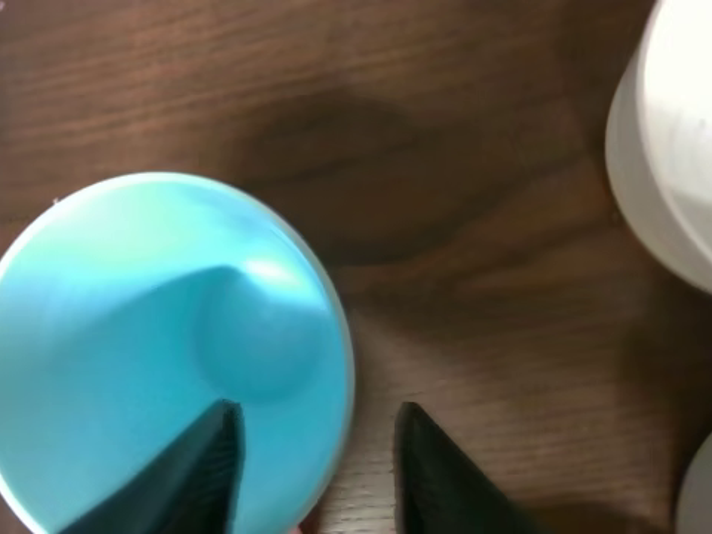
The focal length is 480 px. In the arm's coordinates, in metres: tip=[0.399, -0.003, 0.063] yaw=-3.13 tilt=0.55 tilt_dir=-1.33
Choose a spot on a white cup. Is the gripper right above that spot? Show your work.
White cup: pixel (697, 149)
Where the gripper would land: (312, 441)
Offset right in the image ~ 0.115 m
Offset up in the image ~ 0.079 m
Image right, in the arm's axes = (cos(yaw), sin(yaw)) = (cos(-3.13), sin(-3.13)) = (-1.000, -0.012)
Image up, in the arm's axes = (-sin(yaw), cos(yaw)) = (0.012, -1.000)
Move = offset right * image right + offset up * image up = 0.115 * (-1.000, -0.012) + 0.079 * (0.012, -1.000) = (-0.114, -0.080) m
Goal = tip + move = (0.399, -0.003) + (-0.114, -0.080) = (0.285, -0.083) m
Distance to move = sqrt((-0.114)**2 + (-0.080)**2) = 0.139 m
Lined up (within 0.02 m)? 0.139 >= 0.02, so no
